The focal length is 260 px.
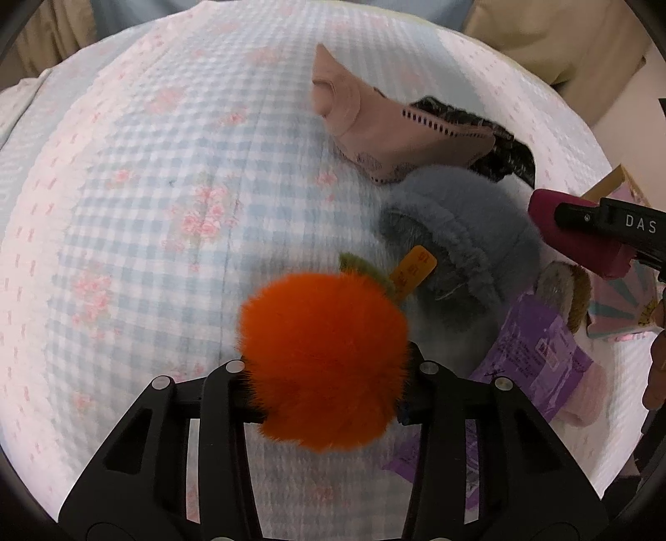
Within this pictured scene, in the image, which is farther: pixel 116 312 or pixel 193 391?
pixel 116 312

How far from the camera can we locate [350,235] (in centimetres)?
15.7

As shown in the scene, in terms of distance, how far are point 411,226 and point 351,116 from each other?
74mm

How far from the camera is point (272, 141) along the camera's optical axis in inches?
6.85

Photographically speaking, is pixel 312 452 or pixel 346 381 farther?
pixel 312 452

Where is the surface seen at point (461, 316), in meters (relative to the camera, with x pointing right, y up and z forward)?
(0.083, -0.039, 0.148)

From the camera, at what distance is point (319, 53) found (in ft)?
0.404

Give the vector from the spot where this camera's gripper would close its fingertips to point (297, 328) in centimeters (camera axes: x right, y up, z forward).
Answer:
(-1.0, 1.4, -5.9)

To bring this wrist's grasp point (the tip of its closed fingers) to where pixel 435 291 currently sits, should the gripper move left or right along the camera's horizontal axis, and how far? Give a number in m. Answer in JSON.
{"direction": "right", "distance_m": 0.052}

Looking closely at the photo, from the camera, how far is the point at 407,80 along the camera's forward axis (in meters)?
0.233

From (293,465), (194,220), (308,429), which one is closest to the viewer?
(308,429)

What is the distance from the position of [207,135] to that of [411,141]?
0.151 m

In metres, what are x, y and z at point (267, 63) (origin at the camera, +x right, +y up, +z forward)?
(-0.070, 0.206, 0.212)

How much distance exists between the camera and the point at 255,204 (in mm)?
155

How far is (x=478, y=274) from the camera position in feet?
0.344

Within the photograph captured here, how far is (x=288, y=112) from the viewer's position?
187 millimetres

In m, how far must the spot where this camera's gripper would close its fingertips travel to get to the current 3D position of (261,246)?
0.060

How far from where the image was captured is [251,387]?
0.225 feet

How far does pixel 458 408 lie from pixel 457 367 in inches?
3.82

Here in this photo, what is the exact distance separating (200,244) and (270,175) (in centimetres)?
6.5

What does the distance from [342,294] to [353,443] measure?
4.9cm

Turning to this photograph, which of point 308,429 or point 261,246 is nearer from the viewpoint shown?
point 308,429

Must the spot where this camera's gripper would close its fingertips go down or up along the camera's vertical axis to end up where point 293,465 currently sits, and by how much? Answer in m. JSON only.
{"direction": "down", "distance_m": 0.081}

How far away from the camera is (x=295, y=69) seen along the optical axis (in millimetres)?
211

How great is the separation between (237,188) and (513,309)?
0.192 metres

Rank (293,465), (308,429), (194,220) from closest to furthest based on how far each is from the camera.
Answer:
(308,429)
(293,465)
(194,220)

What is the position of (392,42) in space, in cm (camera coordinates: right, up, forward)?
(8.8, 31.1, 27.2)
